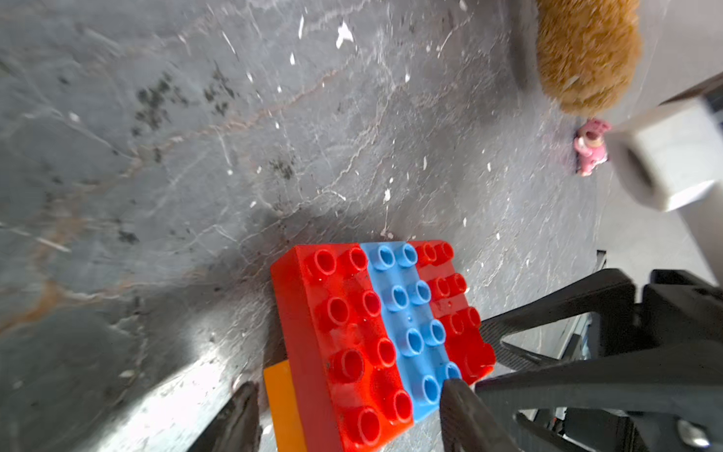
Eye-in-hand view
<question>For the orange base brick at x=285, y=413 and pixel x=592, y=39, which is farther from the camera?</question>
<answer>pixel x=592, y=39</answer>
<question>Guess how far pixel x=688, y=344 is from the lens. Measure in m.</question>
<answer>0.104 meters</answer>
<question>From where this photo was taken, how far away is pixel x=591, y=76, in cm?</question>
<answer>24.8 centimeters</answer>
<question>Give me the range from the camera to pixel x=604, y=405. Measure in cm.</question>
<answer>11.2 centimeters</answer>
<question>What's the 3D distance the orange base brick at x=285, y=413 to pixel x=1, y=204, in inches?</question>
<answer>3.7 inches</answer>
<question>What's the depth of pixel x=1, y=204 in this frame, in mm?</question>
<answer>73 millimeters</answer>
